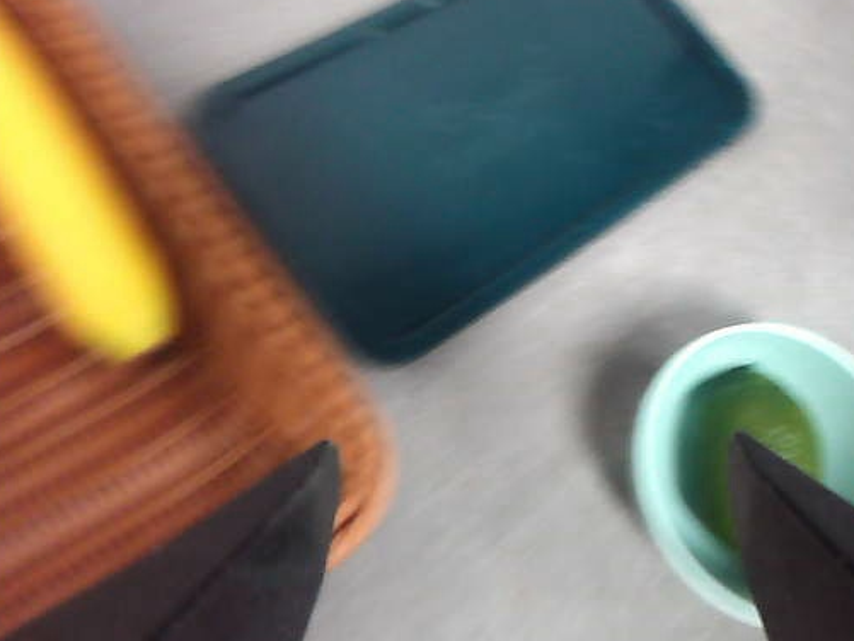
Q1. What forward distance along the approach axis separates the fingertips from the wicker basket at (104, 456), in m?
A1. Roughly 0.161 m

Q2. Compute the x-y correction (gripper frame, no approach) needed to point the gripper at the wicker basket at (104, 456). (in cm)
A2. Left: 17.3 cm, down: 10.6 cm

